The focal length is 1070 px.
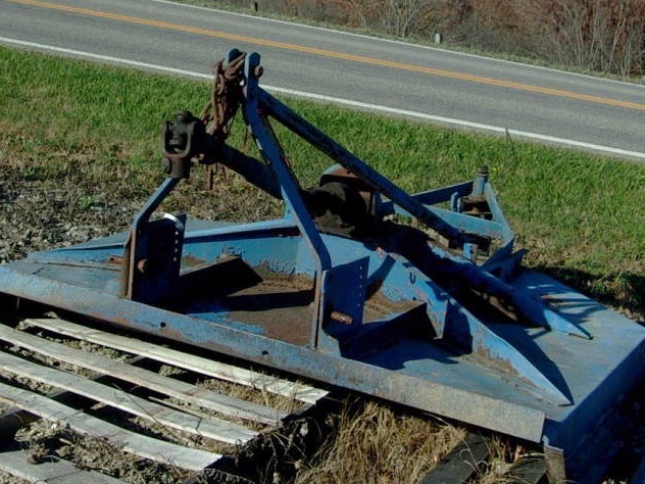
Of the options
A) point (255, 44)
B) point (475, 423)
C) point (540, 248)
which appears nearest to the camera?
point (475, 423)

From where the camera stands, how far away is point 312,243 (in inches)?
161

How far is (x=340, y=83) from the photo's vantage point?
11.9 metres

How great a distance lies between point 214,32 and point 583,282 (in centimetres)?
903

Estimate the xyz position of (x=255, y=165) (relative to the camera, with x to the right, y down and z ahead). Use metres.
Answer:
(-0.28, -0.31, 4.40)

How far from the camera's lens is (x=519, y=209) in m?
7.49

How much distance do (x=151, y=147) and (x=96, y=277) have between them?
318 centimetres

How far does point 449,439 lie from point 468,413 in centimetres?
52

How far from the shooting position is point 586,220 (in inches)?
292

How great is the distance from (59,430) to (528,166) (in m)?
5.14

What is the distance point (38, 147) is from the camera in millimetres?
7693

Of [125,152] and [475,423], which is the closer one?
[475,423]

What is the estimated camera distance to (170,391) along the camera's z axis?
4.20m

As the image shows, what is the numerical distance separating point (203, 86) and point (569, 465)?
247 inches

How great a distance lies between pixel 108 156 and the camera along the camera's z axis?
771 cm

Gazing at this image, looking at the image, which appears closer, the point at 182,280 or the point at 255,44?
the point at 182,280

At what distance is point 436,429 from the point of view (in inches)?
172

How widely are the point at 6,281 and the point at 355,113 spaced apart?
5.26 metres

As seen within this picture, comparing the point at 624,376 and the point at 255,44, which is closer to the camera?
the point at 624,376

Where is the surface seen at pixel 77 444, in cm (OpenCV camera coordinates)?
(-93, 77, 407)

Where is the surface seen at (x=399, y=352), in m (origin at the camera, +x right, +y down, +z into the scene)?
(0.31, 0.45, 4.37)

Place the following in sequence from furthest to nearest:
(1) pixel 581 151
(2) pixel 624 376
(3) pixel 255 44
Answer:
(3) pixel 255 44
(1) pixel 581 151
(2) pixel 624 376

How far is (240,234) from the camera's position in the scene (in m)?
5.02
